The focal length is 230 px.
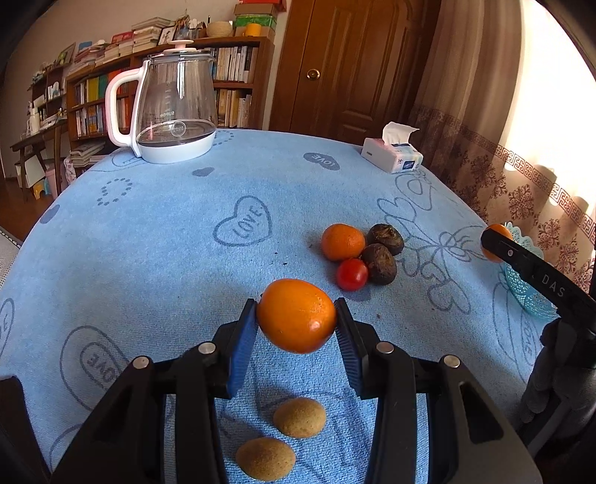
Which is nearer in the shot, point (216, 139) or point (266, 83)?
point (216, 139)

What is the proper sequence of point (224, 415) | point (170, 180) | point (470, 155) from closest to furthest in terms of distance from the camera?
point (224, 415)
point (170, 180)
point (470, 155)

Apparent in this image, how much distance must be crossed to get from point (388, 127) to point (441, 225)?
0.233m

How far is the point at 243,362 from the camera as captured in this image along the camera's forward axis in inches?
3.24

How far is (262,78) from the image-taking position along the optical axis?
965 mm

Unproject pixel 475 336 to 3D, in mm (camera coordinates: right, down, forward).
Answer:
(181, 92, 165)

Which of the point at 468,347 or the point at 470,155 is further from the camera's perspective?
the point at 470,155

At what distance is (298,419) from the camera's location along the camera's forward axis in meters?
0.093

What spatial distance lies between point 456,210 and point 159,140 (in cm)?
54.8

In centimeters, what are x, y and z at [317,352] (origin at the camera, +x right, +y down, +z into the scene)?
(1.5, 7.3, 14.5)

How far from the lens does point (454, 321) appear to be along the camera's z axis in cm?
17.8

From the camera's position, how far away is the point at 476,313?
0.616ft

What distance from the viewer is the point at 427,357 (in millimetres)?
148

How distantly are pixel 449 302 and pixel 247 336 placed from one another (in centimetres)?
21.0

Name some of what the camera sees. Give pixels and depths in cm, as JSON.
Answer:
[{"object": "orange", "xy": [296, 316], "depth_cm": 10.0}, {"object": "counter", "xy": [149, 241], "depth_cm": 18.5}]

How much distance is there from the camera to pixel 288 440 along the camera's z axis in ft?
0.312

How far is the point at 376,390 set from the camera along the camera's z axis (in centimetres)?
6.3

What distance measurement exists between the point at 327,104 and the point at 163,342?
1.394 m
